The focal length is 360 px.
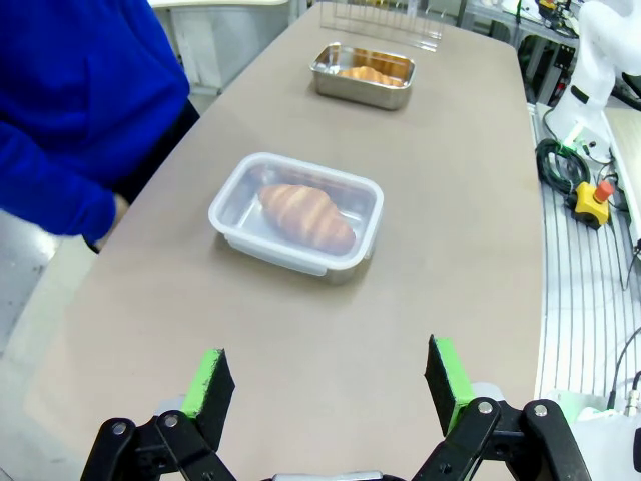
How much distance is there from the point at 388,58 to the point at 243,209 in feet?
1.374

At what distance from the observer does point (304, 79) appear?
67.1 centimetres

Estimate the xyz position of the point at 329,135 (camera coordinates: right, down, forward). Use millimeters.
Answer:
(12, -181, 578)

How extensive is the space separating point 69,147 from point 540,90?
2237mm

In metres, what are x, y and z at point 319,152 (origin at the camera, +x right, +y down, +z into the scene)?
(-0.002, -0.146, 0.556)

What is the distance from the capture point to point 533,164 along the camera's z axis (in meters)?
0.564

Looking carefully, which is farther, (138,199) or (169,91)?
(169,91)

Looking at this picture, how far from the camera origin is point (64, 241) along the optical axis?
1.534 m

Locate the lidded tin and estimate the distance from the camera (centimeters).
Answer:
[371,195], 44.5 centimeters

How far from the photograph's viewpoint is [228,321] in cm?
40.5

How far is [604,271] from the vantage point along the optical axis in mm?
601

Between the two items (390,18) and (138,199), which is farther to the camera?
(390,18)

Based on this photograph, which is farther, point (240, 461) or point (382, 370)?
point (382, 370)

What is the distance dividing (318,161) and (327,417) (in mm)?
364

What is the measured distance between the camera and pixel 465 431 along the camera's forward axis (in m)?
0.084

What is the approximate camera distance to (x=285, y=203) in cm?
44.6

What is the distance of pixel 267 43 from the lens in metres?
2.366

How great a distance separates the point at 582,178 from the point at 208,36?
199.1 centimetres
